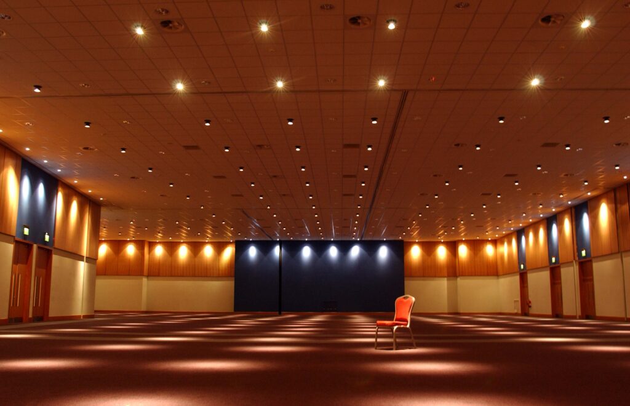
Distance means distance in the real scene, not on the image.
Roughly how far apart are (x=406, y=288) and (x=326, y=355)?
32433 millimetres

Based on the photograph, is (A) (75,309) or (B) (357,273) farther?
(B) (357,273)

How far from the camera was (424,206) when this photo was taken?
2623 centimetres

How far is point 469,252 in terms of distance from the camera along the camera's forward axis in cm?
3972

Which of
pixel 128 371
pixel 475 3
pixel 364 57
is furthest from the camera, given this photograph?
pixel 364 57

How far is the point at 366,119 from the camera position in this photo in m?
14.0

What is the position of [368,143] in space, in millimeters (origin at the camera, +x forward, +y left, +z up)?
(16156, -1489, 1661)

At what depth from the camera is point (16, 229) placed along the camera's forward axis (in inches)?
709

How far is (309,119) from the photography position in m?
14.0

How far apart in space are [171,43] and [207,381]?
6.58 m

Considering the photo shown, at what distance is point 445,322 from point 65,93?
1550cm

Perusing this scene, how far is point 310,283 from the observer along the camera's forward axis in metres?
38.2

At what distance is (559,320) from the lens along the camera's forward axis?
24016mm

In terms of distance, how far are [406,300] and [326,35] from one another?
15.2ft

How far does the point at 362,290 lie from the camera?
38.0 m

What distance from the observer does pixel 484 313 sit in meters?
38.8

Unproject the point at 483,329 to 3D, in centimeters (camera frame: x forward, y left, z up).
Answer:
(1645, -481, -360)

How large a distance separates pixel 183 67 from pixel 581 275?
21479mm

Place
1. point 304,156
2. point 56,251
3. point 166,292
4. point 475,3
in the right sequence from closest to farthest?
point 475,3
point 304,156
point 56,251
point 166,292

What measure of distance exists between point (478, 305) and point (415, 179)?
21.3m

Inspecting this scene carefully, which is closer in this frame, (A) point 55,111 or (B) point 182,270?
(A) point 55,111

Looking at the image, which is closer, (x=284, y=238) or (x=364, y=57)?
(x=364, y=57)

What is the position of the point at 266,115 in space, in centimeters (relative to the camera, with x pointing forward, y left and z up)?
(1382, 116, 208)
